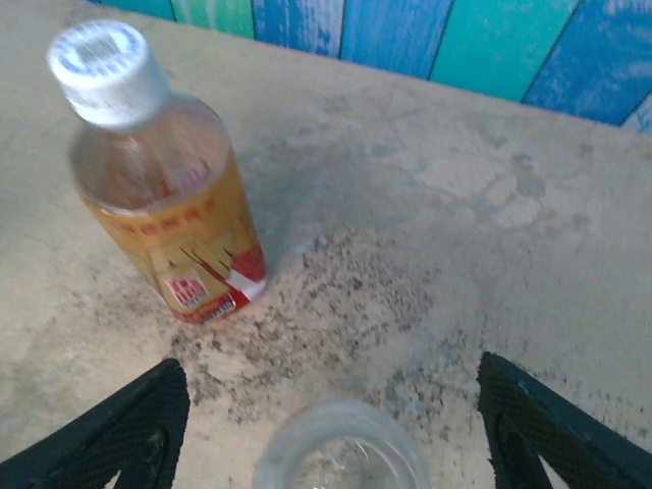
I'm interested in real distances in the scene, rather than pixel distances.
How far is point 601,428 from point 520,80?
0.393 m

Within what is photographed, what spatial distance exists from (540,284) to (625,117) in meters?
0.214

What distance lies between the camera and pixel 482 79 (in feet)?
1.278

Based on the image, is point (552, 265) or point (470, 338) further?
point (552, 265)

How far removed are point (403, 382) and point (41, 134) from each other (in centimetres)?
35.8

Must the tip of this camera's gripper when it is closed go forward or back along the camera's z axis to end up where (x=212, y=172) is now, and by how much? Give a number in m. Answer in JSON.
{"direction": "forward", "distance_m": 0.064}

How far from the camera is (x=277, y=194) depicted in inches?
12.60

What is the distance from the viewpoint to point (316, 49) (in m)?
0.417

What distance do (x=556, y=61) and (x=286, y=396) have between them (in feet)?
1.186

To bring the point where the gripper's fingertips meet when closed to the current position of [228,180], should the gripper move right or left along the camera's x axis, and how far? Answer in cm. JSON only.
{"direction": "left", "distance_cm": 4.3}

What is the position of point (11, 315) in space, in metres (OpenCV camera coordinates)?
(-0.212, 0.049, 0.267)

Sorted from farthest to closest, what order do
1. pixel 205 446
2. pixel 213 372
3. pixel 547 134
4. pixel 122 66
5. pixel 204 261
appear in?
pixel 547 134 → pixel 213 372 → pixel 205 446 → pixel 204 261 → pixel 122 66

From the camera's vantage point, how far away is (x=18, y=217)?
302 mm

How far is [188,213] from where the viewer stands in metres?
0.160

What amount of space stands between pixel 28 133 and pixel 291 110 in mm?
229

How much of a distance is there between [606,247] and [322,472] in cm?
26.8

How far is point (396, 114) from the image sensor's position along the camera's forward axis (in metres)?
0.366

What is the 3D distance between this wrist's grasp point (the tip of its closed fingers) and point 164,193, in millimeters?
98

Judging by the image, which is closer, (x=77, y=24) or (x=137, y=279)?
(x=137, y=279)

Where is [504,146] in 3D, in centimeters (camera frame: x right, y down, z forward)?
(15.9, -8.5, 35.3)

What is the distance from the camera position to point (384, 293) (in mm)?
284

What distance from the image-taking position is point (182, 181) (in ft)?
0.500

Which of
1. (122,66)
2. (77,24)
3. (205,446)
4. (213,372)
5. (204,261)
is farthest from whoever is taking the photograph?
(77,24)

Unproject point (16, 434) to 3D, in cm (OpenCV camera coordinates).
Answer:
(-18.3, 11.4, 23.4)

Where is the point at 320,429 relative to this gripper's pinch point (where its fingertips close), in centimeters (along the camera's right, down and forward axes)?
(-0.3, 2.7, 3.1)

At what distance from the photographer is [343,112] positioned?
36.5cm
